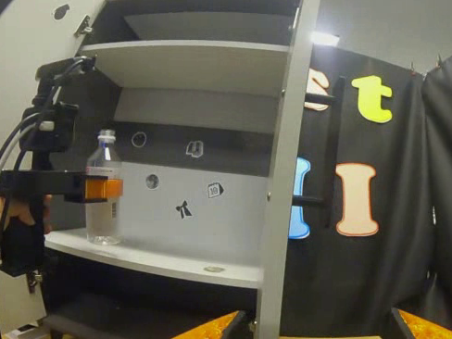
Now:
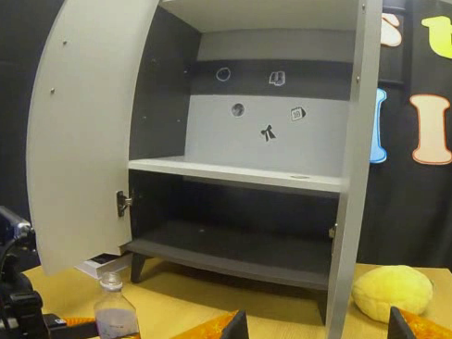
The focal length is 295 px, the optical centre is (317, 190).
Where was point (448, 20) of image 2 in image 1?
[379, 80]
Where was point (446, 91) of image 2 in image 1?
[372, 158]
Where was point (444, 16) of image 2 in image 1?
[374, 75]
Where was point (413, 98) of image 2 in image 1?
[338, 167]
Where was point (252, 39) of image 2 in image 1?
[172, 100]
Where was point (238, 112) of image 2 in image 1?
[152, 184]
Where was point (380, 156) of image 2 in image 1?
[302, 231]
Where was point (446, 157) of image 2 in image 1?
[372, 228]
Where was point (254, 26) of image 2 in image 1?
[175, 86]
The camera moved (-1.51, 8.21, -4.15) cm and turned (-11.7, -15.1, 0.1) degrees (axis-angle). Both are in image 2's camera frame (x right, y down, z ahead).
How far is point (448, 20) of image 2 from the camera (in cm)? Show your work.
In image 1: (379, 80)
Lens distortion: too large to triangulate
Estimated depth ~ 101.9 cm
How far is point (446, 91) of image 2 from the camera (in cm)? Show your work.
In image 1: (372, 158)
Lens distortion: too large to triangulate
Estimated depth ~ 103.0 cm
